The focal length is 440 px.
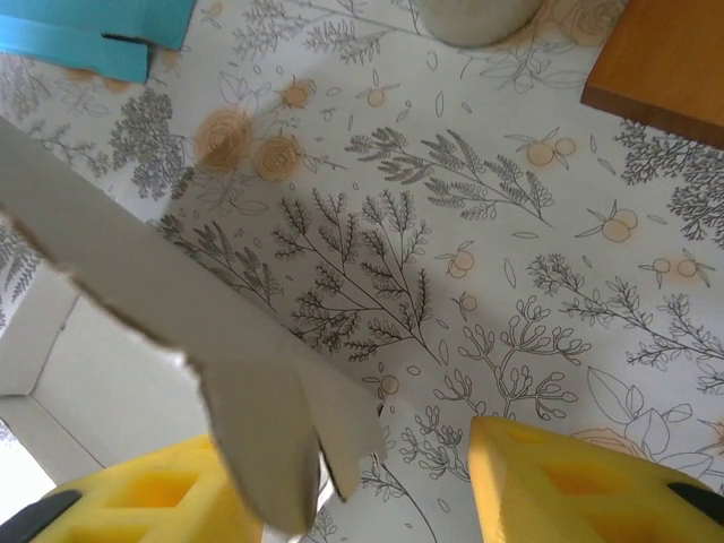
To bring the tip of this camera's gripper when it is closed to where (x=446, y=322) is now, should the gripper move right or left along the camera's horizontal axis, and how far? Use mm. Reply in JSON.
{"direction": "right", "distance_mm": 37}

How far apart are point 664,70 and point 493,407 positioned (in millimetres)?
156

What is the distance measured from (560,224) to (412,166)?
2.99 inches

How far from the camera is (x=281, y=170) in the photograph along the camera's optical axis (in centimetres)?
24.9

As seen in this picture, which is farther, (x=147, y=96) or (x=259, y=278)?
(x=147, y=96)

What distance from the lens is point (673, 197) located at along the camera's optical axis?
0.603ft

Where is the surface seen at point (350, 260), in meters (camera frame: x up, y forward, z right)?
(0.005, 0.229, -0.008)

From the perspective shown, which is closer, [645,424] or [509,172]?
[645,424]

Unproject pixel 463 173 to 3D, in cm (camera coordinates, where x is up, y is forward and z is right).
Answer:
(4.7, 21.4, 4.8)

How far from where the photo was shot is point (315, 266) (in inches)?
9.27

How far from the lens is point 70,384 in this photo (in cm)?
28.4

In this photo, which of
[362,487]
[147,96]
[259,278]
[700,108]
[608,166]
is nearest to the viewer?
[700,108]

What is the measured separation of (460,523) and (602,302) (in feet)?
0.381

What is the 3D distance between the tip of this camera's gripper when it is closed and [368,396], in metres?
0.123

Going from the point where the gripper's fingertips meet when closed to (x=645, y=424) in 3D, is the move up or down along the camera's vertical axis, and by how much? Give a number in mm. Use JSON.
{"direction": "down", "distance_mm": 27}

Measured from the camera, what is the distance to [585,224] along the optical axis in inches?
7.64

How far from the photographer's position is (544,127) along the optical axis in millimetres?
204

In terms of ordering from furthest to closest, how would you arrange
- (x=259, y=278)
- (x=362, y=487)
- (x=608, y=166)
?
(x=259, y=278), (x=362, y=487), (x=608, y=166)

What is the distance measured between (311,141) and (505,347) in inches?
5.83

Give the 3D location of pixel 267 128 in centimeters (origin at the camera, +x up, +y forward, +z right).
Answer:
(8.3, 25.5, -5.7)

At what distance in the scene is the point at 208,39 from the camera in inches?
10.93

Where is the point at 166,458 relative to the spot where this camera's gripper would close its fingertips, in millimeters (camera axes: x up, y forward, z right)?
(4, -20, -34)

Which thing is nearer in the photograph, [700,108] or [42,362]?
[700,108]

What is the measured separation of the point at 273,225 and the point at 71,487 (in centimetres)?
19.1

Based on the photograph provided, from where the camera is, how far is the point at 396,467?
209 mm

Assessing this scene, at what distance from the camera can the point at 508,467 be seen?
70mm

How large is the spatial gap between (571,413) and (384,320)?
93 millimetres
